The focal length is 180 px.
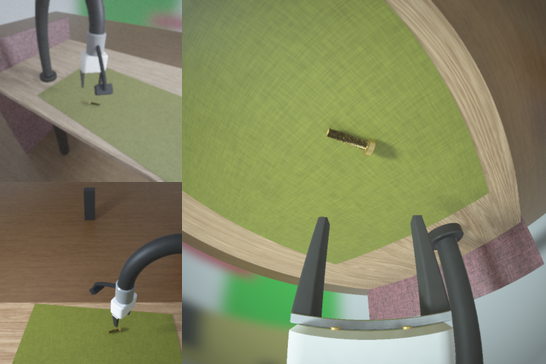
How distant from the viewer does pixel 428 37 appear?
0.115 meters

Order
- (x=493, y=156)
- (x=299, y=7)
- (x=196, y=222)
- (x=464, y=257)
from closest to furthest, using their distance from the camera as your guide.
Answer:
1. (x=299, y=7)
2. (x=493, y=156)
3. (x=196, y=222)
4. (x=464, y=257)

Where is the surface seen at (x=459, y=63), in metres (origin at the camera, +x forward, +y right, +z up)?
(0.131, 0.094, 0.116)

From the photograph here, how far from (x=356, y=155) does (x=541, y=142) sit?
6.963 feet

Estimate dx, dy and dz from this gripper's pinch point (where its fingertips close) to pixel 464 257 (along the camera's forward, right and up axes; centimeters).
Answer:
(38.7, 34.8, -23.5)

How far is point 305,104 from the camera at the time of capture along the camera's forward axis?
0.155 metres

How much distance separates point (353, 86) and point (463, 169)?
7.34 inches

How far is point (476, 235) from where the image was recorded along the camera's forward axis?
1.357ft

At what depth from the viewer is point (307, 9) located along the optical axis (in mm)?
91

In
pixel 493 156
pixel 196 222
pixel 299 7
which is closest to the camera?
pixel 299 7

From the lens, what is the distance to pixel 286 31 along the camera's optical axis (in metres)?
0.102

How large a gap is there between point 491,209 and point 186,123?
1.824 feet

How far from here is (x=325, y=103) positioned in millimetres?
156

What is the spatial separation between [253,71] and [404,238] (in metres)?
0.385

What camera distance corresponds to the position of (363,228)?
31.7cm

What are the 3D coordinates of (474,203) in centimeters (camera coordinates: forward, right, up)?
(30.0, 21.3, -4.2)

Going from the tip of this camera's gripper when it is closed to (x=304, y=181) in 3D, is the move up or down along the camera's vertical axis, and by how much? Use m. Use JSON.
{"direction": "up", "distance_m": 0.030}

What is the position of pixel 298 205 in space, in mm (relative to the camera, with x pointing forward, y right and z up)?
(260, -100, -36)

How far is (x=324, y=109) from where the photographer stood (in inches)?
6.29

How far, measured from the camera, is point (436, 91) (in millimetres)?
151

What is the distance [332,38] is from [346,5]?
0.105 ft

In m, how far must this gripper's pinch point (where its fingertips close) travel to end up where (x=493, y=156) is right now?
0.220

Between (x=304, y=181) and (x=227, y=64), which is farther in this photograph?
(x=304, y=181)

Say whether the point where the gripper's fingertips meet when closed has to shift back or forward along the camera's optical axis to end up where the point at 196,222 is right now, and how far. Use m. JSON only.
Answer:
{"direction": "forward", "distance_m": 0.167}

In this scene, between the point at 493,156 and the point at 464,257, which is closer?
the point at 493,156

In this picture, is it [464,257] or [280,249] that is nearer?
[280,249]

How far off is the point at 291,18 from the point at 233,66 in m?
0.071
